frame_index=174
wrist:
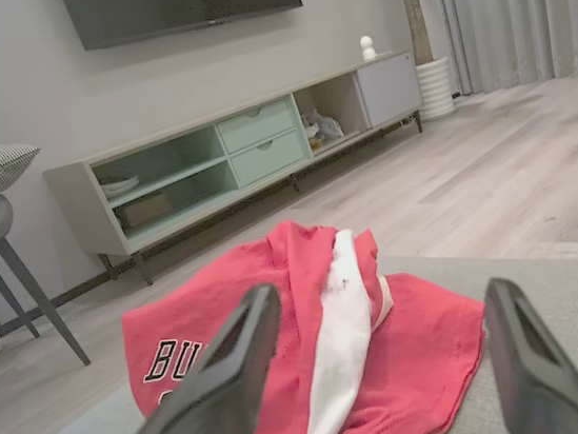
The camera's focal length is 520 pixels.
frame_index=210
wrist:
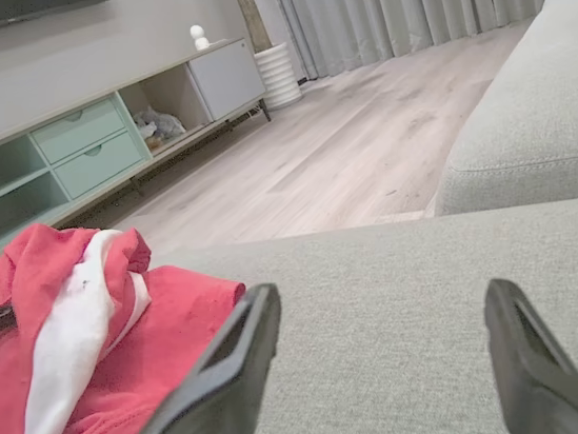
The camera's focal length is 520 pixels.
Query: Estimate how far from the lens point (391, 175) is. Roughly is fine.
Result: 1.6 metres
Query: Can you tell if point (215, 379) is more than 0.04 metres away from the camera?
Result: yes
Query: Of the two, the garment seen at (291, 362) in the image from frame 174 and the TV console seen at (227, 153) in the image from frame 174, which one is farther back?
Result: the TV console
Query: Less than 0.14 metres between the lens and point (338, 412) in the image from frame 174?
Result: no
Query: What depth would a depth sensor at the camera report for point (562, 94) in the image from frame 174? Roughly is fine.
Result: 2.7 metres
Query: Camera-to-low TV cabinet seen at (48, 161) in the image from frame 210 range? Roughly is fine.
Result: 2.1 metres
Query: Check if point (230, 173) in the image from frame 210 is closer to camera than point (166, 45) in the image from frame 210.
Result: yes
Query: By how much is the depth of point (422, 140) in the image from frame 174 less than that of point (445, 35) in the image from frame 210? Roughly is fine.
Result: 0.6 metres
